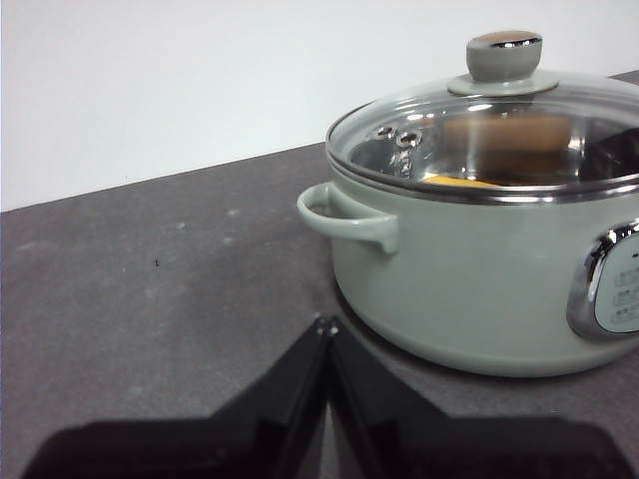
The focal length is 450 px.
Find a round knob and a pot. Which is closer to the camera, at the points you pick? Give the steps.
Round knob: at (500, 55), depth ≈ 28.0 cm
Pot: at (475, 209), depth ≈ 22.6 cm
Depths: 22.6 < 28.0
Closer to the camera: pot
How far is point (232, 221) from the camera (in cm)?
54.5
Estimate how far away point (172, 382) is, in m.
0.326
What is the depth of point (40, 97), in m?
0.624
